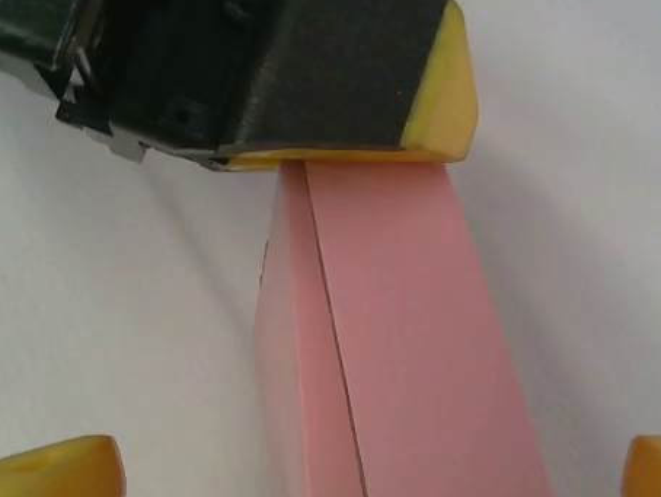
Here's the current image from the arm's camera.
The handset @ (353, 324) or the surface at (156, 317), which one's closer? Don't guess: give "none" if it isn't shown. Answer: none
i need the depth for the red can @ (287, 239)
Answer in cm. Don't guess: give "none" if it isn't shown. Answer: none
Give me the depth of the surface at (307, 111). Answer in cm. Answer: 11.7 centimeters
What's the distance to the surface at (335, 153) from the camera position? Answer in cm. Answer: 12.5 centimeters
